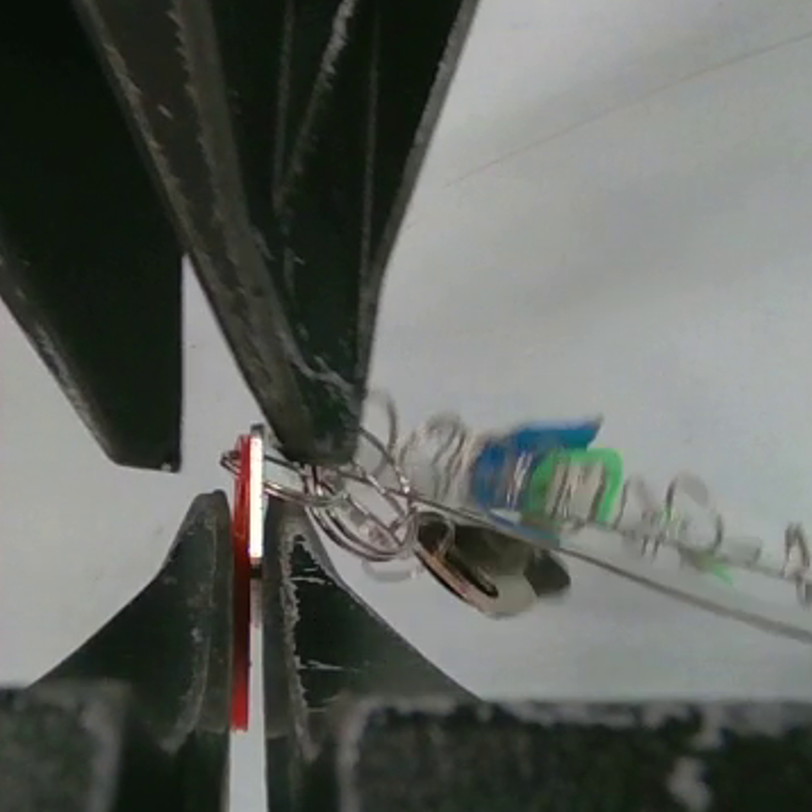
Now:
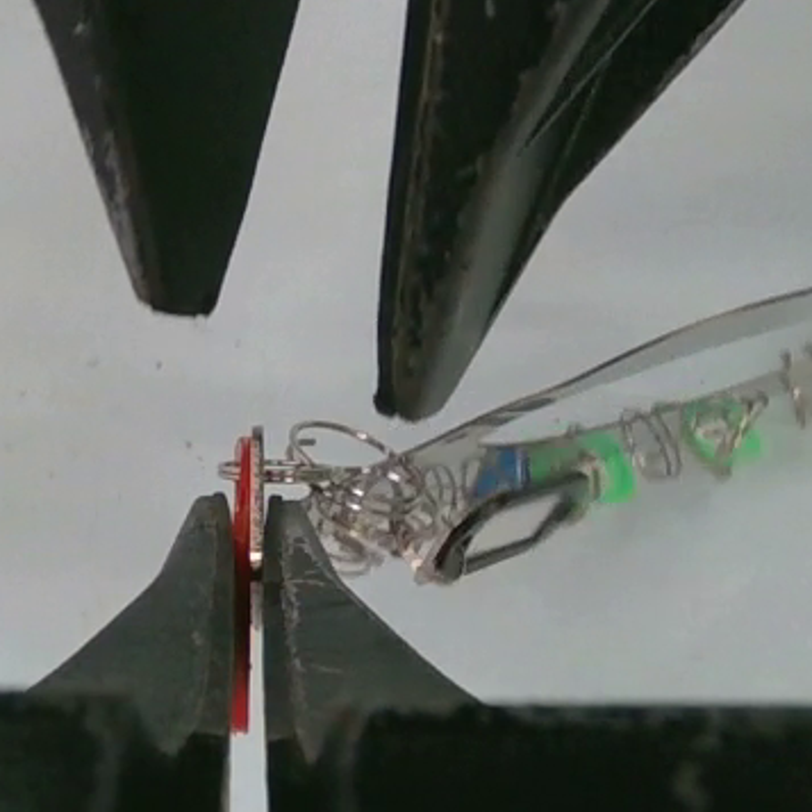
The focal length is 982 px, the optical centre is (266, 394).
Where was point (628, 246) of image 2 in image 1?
[595, 337]
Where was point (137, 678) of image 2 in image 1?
on the gripper
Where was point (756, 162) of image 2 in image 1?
[686, 243]
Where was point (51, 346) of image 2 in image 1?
[119, 525]
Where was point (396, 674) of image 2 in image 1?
on the gripper
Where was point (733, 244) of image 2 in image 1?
[683, 317]
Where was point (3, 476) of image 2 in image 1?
hidden
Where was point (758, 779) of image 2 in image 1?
on the gripper
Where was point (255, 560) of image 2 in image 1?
on the gripper
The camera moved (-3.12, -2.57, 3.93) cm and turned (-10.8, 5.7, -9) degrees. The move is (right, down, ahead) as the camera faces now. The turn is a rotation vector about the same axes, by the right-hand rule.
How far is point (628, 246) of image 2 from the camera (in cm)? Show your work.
Same point in image 1: (595, 337)
Lens distortion: small
Without the rotation = (595, 337) rotated by (10.8, -5.7, 9) degrees = (515, 197)
Parallax in x = 515 − 628 = -113 px
Pixels from centre = 515 − 266 = 249 px
Depth = (focal length × move right − pixels from centre × move ahead) / parallax = (982 × (-3.12) − 249 × 3.93) / (-113) = (-3063.84 − 978.57) / (-113) = -4042.41 / (-113) = 35.8 cm
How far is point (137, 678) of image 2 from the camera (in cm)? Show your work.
Same point in image 1: it moves with the camera, so can't triangulate
Estimated depth ≈ 8.0 cm
